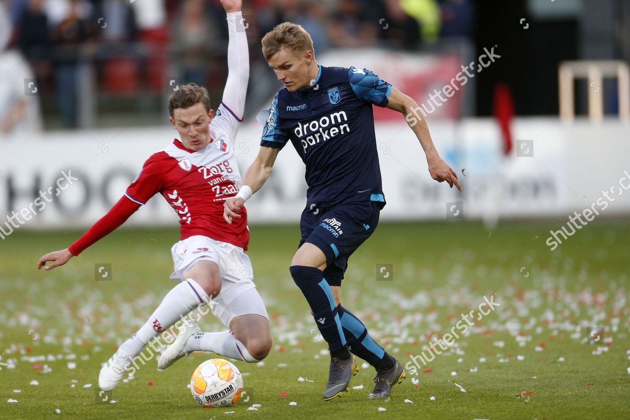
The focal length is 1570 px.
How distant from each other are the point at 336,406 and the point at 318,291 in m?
0.74

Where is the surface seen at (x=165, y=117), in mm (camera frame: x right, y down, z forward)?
(-3048, -1882, 32125)

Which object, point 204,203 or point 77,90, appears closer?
point 204,203

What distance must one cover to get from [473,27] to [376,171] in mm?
31764

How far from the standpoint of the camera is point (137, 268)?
2537 cm

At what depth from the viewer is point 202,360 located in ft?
45.8

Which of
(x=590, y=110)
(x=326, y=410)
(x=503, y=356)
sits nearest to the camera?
(x=326, y=410)

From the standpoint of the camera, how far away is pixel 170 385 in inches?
469

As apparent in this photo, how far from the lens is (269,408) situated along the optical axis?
1002 cm

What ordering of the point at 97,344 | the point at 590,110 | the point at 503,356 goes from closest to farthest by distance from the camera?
1. the point at 503,356
2. the point at 97,344
3. the point at 590,110

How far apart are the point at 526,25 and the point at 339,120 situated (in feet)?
101

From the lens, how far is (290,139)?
36.5 feet

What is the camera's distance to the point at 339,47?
3300 centimetres

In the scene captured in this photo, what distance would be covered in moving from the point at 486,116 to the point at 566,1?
144 inches

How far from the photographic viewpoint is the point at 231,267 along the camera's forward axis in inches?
440

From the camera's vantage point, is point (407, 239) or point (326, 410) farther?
point (407, 239)

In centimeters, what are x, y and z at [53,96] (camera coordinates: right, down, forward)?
(-533, -232, 3209)

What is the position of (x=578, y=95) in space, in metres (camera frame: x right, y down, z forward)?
(6.47, -2.83, 38.72)

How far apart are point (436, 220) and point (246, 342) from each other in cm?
2237

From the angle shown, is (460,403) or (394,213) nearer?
(460,403)

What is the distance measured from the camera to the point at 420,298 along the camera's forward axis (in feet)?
63.9

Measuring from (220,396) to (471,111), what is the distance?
79.2 feet

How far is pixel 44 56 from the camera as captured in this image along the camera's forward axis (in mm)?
32375
